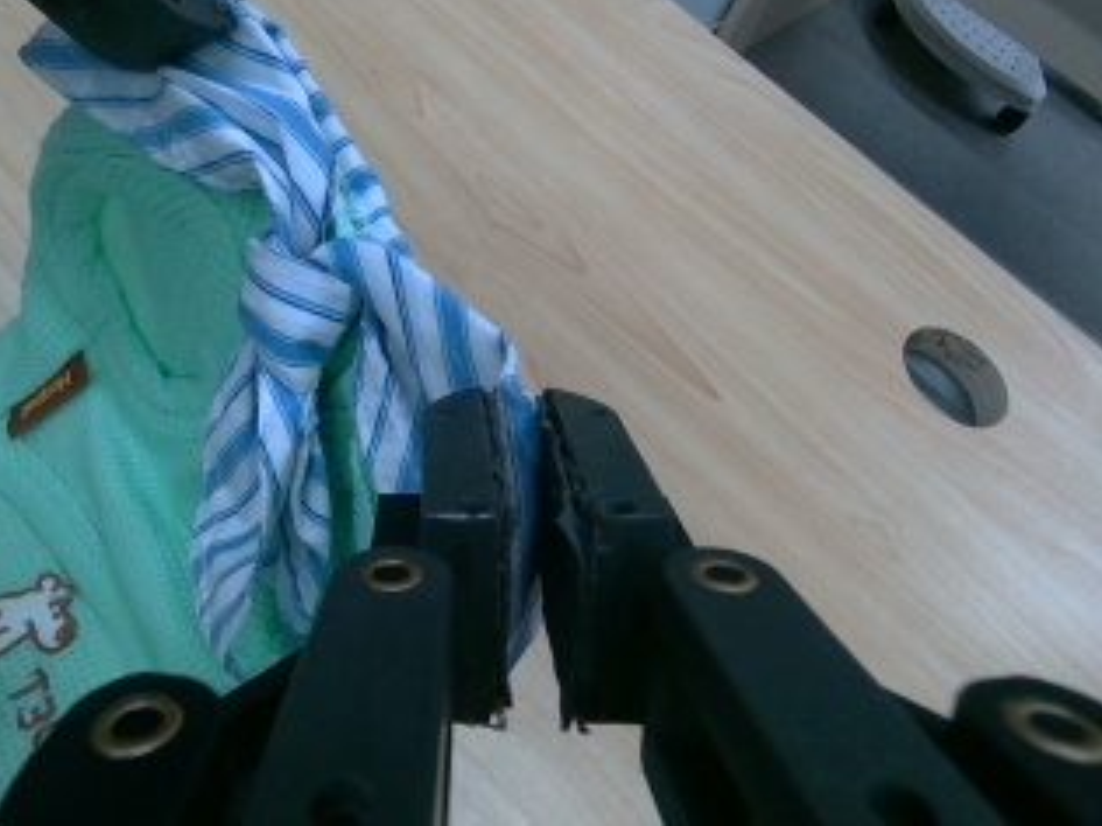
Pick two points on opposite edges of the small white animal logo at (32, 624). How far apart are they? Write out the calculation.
True span ≈ 1.6 cm
Edge pixels: (19, 593), (42, 648)
Apparent span = √((42 − 19)² + (648 − 593)²) = 60 px
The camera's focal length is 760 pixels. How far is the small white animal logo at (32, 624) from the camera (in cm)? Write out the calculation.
Distance from the camera = focal length × true span / apparent span = 760 × 1.6 / 60 = 20.3 cm
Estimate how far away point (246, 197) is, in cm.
13.6
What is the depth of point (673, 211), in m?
0.334
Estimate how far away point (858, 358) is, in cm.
31.5
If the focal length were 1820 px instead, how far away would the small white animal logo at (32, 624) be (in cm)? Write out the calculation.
Distance from the camera = focal length × true span / apparent span = 1820 × 1.6 / 60 = 48.5 cm
